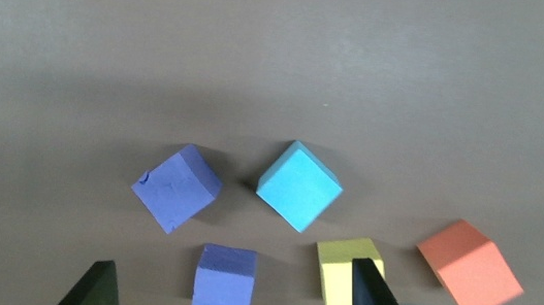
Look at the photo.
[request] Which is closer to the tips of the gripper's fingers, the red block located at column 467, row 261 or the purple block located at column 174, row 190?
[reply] The purple block
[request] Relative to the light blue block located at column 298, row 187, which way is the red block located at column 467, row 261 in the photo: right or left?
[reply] Right
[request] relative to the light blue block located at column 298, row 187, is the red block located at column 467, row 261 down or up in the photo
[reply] Down
